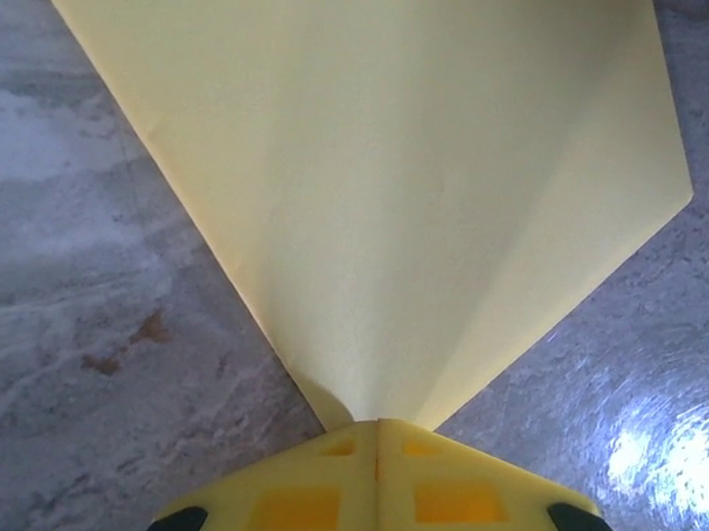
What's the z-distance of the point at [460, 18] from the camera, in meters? 0.082 m
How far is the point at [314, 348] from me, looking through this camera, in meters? 0.083 m
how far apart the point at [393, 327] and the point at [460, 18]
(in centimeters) 5.0 cm
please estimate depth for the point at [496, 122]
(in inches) 3.6 in
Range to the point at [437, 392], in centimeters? 9.7 cm
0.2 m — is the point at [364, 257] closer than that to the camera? Yes
